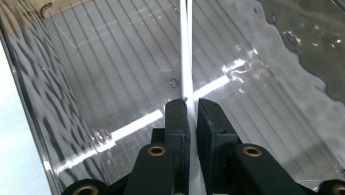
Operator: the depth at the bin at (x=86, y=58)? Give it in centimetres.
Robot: 18.3 cm or so.
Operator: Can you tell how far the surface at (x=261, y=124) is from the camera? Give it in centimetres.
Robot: 16.3 cm, roughly.
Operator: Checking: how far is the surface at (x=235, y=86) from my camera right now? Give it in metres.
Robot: The depth is 0.173 m.
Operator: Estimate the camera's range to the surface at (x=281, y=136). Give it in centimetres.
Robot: Roughly 16.0 cm.
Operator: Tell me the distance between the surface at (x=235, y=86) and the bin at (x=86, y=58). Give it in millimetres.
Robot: My estimate is 126 mm.
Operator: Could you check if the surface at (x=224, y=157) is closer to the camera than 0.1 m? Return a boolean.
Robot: True
